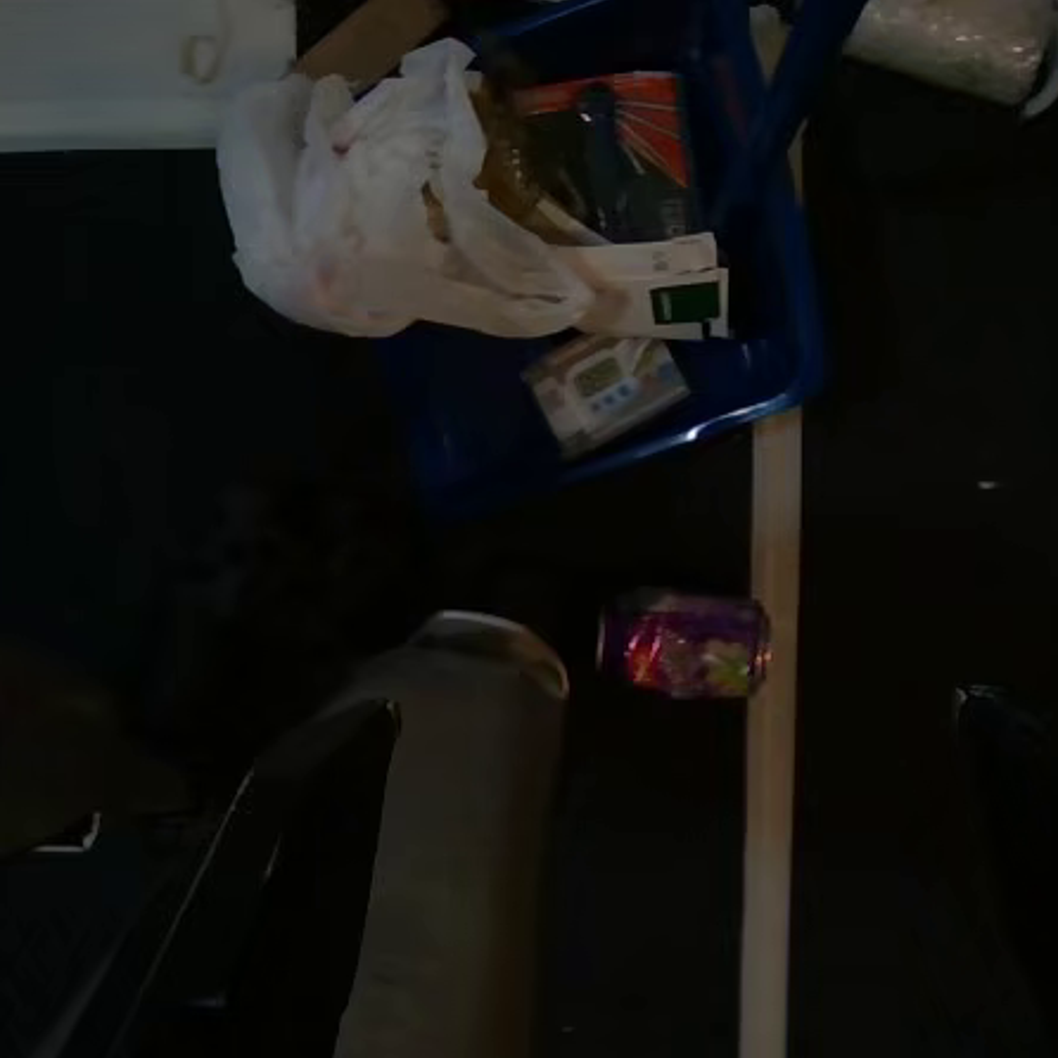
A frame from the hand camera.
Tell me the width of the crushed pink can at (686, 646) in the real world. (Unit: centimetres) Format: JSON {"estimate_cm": 6.7}
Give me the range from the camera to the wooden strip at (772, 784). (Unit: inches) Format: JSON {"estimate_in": 25.2}
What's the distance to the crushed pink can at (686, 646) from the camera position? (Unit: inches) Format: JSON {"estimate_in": 22.9}
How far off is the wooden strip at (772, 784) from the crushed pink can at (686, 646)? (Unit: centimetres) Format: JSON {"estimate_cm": 13.2}
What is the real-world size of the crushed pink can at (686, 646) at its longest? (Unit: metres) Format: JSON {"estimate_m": 0.106}
